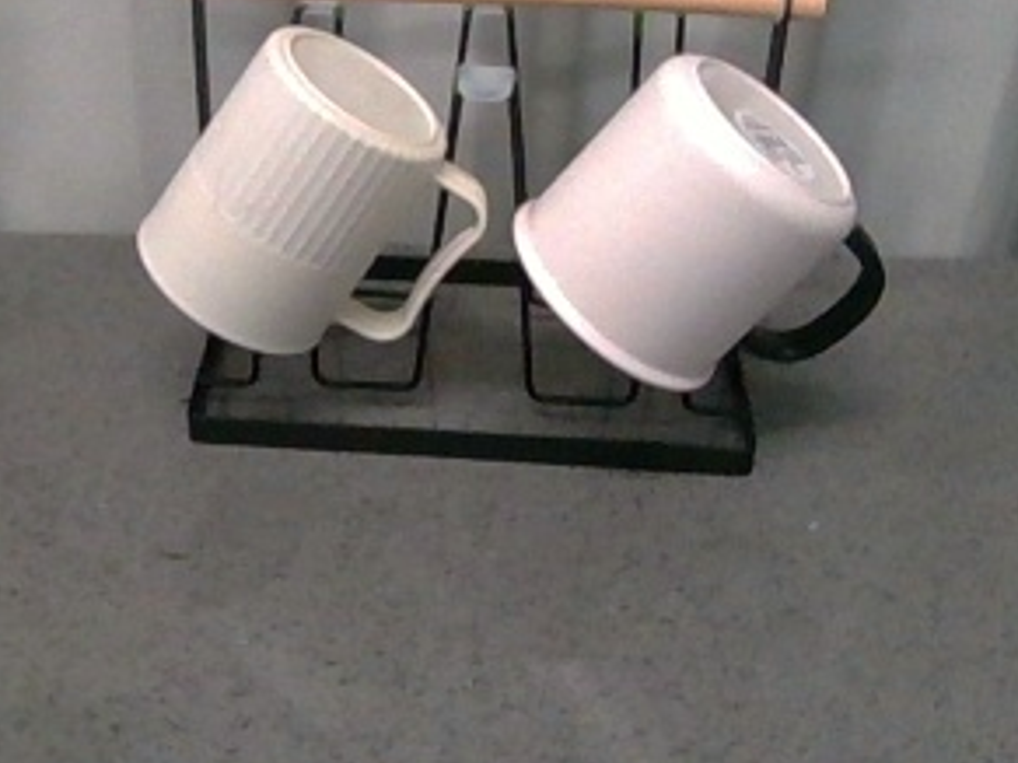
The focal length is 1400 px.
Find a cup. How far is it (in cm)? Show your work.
Position in the image: (316, 155)
Edges: (228, 341), (411, 84)
Span in pixels = √((411 − 228)² + (341 − 84)²) = 315 px
Physical span ≈ 11.6 cm
Distance = focal length × physical span ÷ span in pixels = 1400 × 11.6 ÷ 315 = 51.6 cm
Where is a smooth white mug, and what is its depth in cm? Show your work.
Position in the image: (704, 197)
Edges: (598, 356), (818, 136)
Span in pixels = √((818 − 598)² + (356 − 136)²) = 311 px
Physical span ≈ 11.1 cm
Distance = focal length × physical span ÷ span in pixels = 1400 × 11.1 ÷ 311 = 50.0 cm
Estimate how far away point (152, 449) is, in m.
0.554
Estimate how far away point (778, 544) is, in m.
0.509
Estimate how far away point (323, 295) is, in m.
0.506
